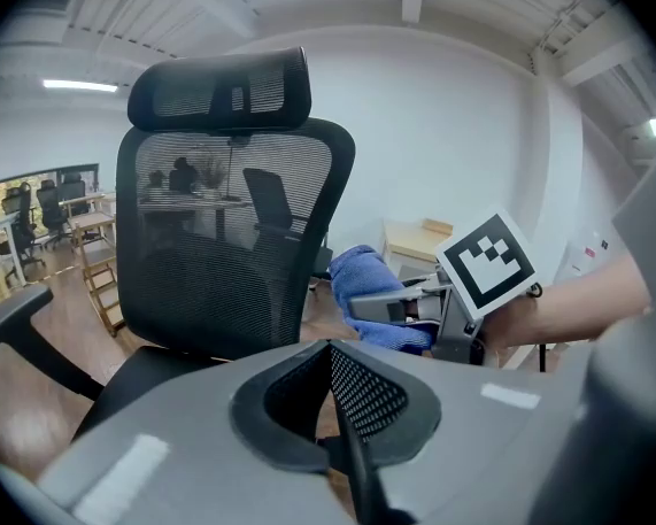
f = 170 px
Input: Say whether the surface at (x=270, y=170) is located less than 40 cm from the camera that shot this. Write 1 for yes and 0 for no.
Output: 1
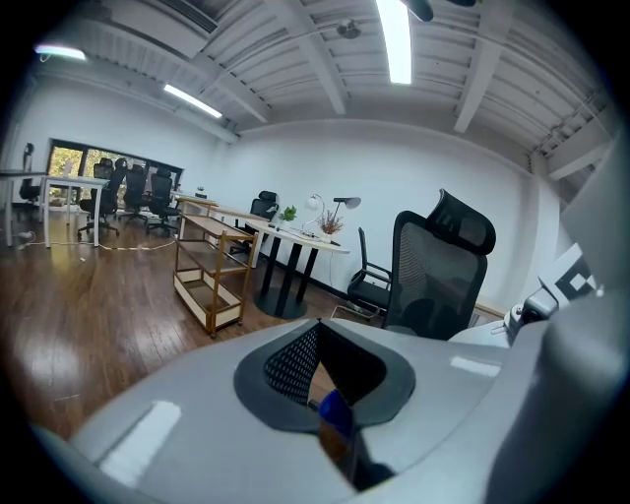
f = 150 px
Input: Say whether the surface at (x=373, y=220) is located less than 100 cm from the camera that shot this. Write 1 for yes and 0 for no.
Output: 0
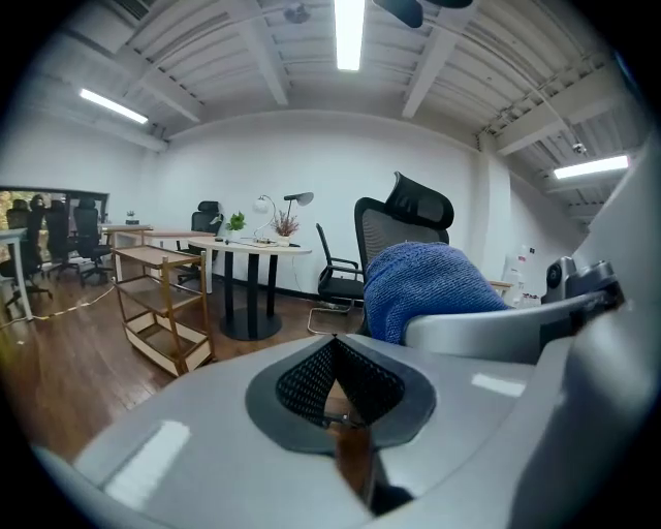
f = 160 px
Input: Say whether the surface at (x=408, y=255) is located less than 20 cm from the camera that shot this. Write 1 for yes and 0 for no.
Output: 1
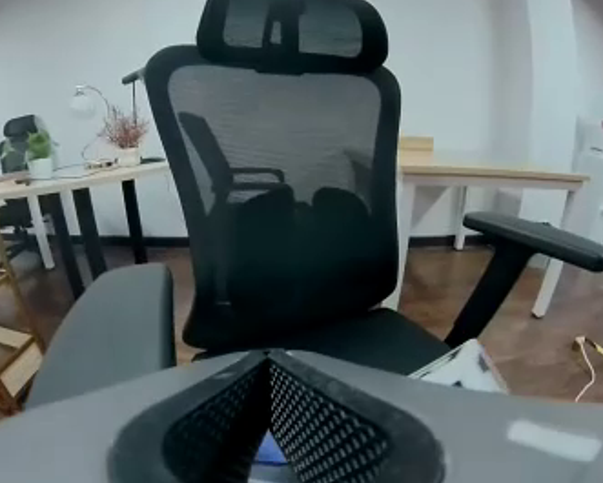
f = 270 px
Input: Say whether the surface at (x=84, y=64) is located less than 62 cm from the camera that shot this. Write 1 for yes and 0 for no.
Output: 0
